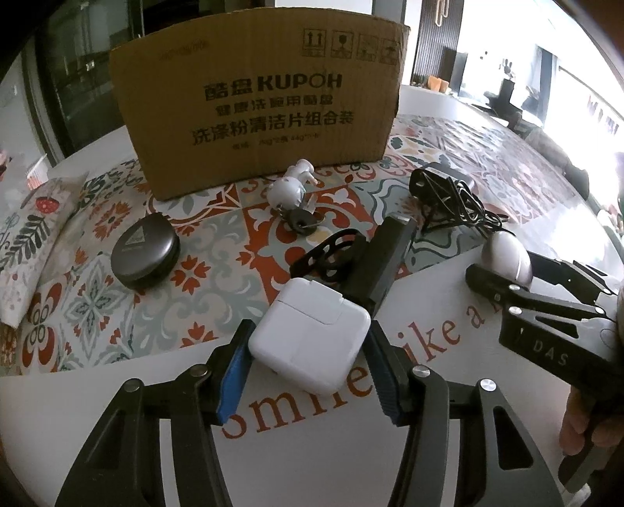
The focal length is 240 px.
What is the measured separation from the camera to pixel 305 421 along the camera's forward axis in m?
0.099

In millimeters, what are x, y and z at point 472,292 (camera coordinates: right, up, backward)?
(117, -19, -143)

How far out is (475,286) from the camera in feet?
0.438

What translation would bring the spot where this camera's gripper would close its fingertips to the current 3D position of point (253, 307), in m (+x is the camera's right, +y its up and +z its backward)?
(-0.032, 0.011, -0.004)

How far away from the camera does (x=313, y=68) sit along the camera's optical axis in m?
0.133

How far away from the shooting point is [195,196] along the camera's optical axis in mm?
192

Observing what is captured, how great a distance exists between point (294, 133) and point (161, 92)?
113mm

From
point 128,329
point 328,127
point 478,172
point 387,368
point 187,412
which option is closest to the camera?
point 187,412

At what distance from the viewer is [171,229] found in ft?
0.464

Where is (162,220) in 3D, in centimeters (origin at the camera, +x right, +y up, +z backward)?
(-10.3, 3.1, -14.3)

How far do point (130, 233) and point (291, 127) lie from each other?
0.147 m

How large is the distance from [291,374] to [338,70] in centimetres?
20.1

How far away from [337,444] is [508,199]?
323mm

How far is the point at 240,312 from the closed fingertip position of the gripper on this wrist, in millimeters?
40

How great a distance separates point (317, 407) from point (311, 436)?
0.053 ft

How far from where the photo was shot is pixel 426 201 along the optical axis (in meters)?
0.181

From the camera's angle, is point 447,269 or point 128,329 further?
point 447,269

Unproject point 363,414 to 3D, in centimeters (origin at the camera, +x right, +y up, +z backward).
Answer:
(2.7, -7.5, -10.1)

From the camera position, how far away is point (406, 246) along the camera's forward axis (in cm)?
13.3

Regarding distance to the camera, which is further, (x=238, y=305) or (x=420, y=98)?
(x=420, y=98)

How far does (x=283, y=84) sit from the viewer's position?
13.8 cm

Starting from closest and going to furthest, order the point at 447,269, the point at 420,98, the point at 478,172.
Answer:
the point at 447,269, the point at 478,172, the point at 420,98

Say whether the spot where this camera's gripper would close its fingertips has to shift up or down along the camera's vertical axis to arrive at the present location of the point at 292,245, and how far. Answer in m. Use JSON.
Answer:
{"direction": "up", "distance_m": 0.048}

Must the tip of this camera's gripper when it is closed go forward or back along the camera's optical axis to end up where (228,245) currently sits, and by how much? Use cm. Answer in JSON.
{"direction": "forward", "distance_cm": 3.0}

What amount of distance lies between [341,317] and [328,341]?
12 mm

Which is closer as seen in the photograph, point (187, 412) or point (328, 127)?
point (187, 412)

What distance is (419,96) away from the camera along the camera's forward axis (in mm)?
491
